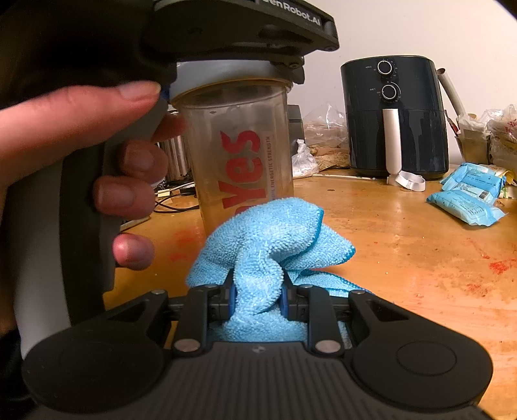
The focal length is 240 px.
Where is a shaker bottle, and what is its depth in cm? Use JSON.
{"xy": [232, 104], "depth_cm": 13.6}
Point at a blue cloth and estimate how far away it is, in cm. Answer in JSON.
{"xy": [277, 234], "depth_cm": 11.1}
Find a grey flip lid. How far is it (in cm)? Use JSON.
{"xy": [194, 75], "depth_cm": 12.6}
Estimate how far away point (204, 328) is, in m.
0.064
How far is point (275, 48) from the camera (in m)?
0.101
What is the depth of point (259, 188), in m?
0.154
